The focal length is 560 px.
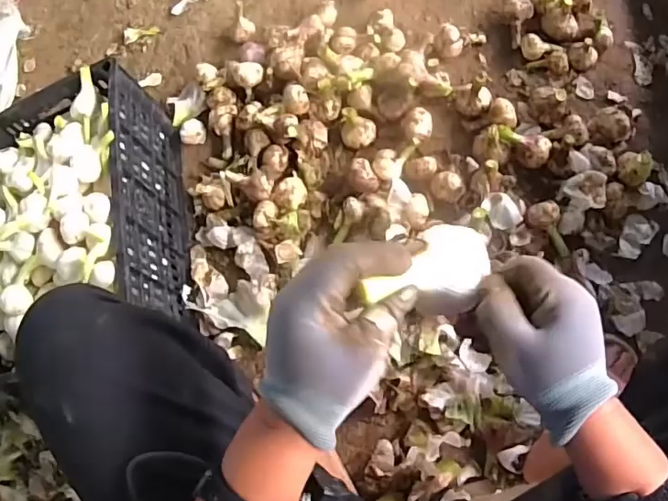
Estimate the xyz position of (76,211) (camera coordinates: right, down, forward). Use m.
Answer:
(-0.338, -0.054, 0.679)

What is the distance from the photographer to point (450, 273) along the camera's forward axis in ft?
1.194

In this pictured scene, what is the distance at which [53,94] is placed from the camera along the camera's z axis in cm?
77.7

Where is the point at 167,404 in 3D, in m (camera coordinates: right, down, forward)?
(-0.135, 0.119, 0.424)

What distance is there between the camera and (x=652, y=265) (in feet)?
2.415

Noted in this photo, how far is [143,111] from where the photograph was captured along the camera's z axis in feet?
2.742

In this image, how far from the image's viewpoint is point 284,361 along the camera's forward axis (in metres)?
0.334

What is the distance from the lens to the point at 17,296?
65.0cm

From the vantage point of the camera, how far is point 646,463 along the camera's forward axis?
298mm

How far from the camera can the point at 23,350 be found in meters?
0.427

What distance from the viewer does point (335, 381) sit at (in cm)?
32.2

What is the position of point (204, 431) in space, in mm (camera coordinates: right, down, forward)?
(-109, 143, 432)
